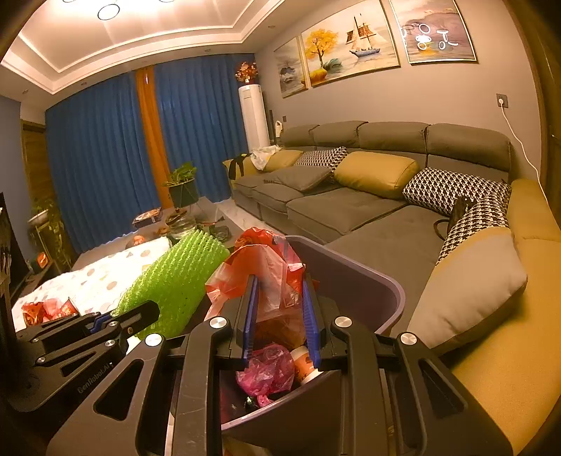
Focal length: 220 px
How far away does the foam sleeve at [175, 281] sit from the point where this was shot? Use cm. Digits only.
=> 16.2
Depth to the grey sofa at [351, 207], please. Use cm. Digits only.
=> 125.5
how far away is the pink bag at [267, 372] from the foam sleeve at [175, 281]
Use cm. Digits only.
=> 10.2
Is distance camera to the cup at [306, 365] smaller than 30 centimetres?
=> yes
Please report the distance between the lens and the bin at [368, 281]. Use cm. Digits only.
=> 21.7
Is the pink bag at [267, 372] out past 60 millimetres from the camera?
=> yes
